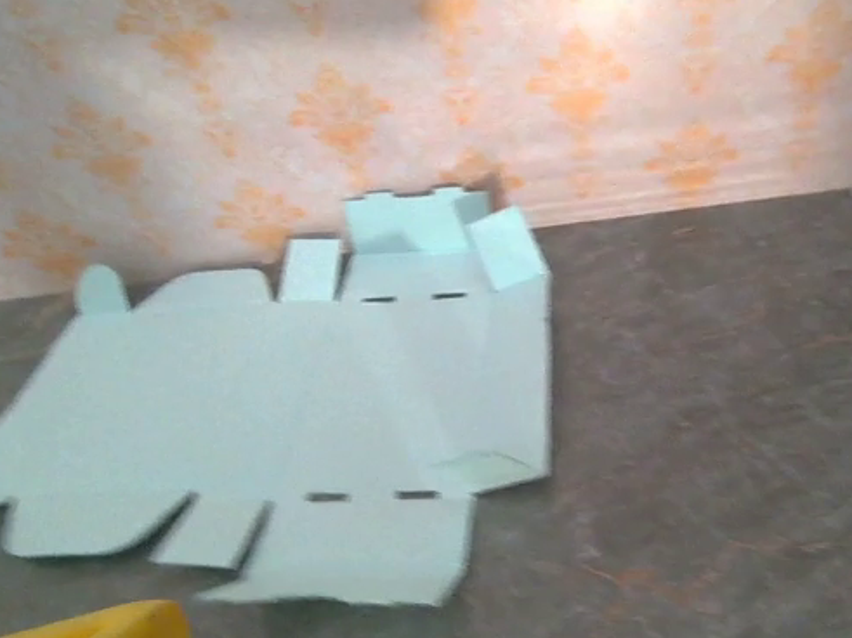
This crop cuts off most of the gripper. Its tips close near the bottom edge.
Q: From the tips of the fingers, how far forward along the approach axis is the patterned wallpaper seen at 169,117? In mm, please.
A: I'd say 350 mm.
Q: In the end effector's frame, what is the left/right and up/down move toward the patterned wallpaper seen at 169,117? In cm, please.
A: Move 20.8 cm to the left and 3.7 cm up.
